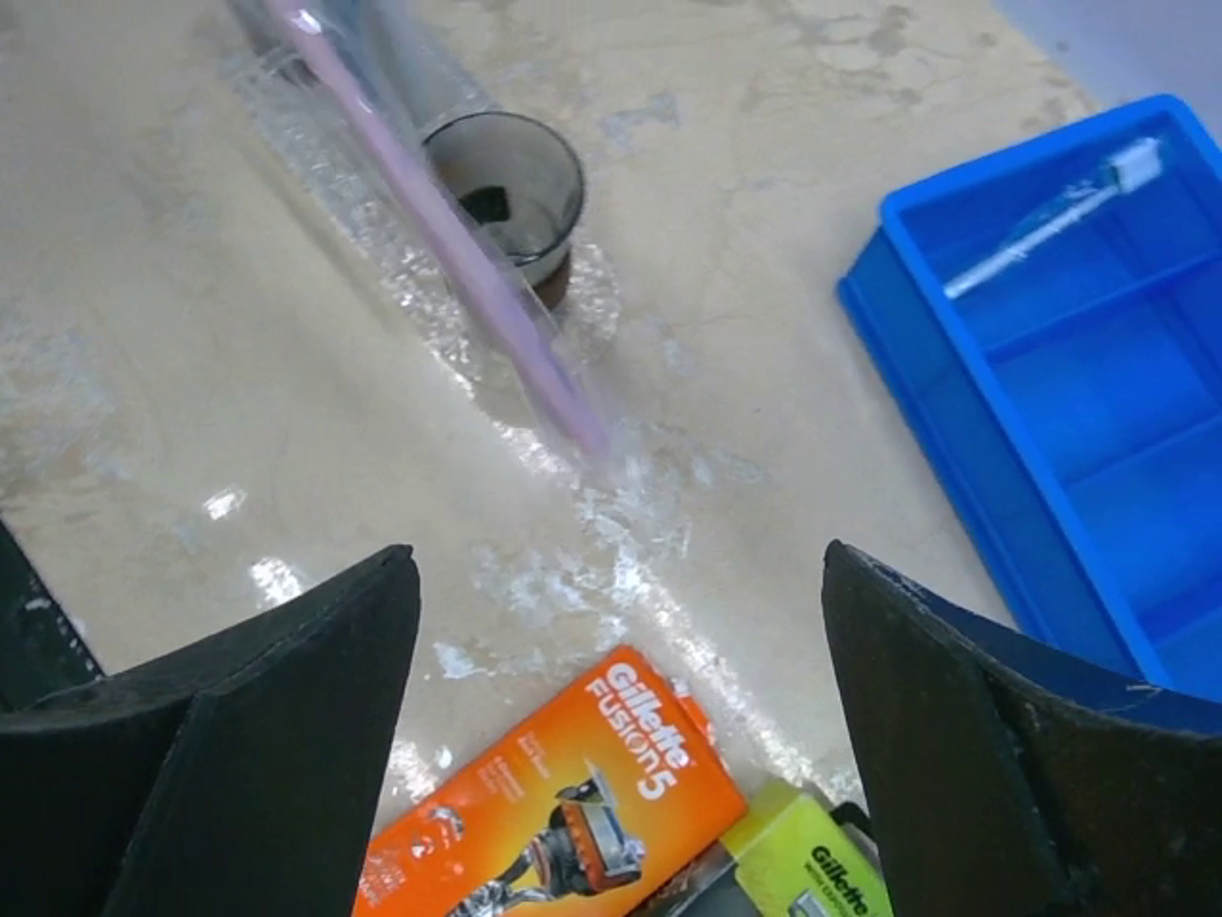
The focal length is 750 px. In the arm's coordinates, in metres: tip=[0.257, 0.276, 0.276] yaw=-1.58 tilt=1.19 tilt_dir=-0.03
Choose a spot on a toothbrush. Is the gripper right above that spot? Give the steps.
Toothbrush: at (1135, 167)
Where the gripper would land: (595, 654)
Offset right in the picture ≈ 0.298 m
Offset up in the picture ≈ 0.263 m
Picture right, in the arm's axes = (cos(yaw), sin(yaw)) = (cos(-1.58), sin(-1.58)) = (-0.009, -1.000)
Picture up, in the arm's axes = (-sin(yaw), cos(yaw)) = (1.000, -0.009)
Move = offset right × picture right + offset up × picture up = 0.298 × (-0.009, -1.000) + 0.263 × (1.000, -0.009) = (0.260, -0.300) m
Target = tip + move = (0.257, 0.276) + (0.260, -0.300) = (0.517, -0.024) m
Distance to move = √(0.260² + (-0.300)²) = 0.397 m
Lined up (within 0.02 m)? 0.397 ≥ 0.02, so no
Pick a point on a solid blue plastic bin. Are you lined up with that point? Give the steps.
Solid blue plastic bin: at (1058, 392)
Where the gripper would land: (595, 654)
Offset right in the picture ≈ 0.276 m
Offset up in the picture ≈ 0.154 m
Picture right, in the arm's axes = (cos(yaw), sin(yaw)) = (cos(-1.58), sin(-1.58)) = (-0.009, -1.000)
Picture up, in the arm's axes = (-sin(yaw), cos(yaw)) = (1.000, -0.009)
Move = offset right × picture right + offset up × picture up = 0.276 × (-0.009, -1.000) + 0.154 × (1.000, -0.009) = (0.152, -0.277) m
Target = tip + move = (0.257, 0.276) + (0.152, -0.277) = (0.409, -0.001) m
Distance to move = √(0.152² + (-0.277)²) = 0.316 m
Lined up (within 0.02 m)? 0.316 ≥ 0.02, so no
